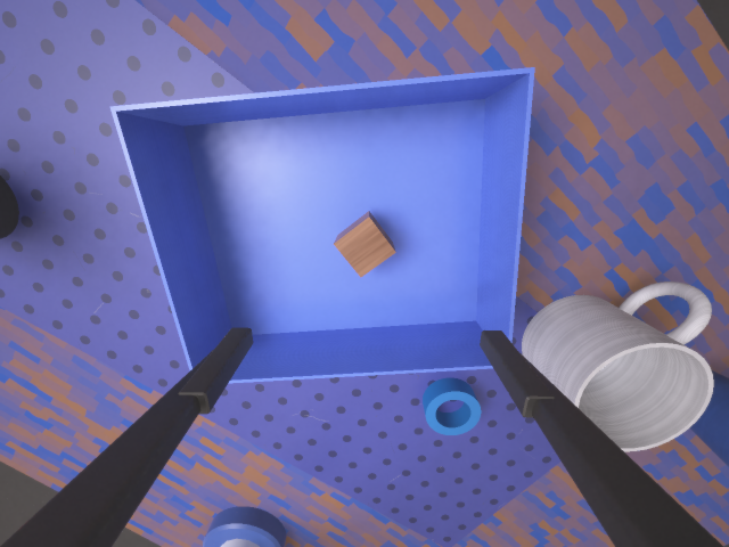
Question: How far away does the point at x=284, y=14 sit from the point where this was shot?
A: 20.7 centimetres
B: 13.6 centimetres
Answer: A

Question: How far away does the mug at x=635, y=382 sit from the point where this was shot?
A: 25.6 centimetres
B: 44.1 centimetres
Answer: A

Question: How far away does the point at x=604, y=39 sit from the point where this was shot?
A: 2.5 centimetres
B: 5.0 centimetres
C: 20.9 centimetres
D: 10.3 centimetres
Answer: C

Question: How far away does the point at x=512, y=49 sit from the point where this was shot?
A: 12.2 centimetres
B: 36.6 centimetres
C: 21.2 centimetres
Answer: C

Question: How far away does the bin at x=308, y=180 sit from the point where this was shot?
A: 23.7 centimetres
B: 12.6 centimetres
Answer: A

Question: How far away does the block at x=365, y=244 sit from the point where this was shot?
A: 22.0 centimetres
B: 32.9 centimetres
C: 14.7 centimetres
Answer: A

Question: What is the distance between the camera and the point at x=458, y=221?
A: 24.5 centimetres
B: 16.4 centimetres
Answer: A

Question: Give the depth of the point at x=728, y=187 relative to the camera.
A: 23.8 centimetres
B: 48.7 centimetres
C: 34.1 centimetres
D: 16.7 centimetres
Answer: A

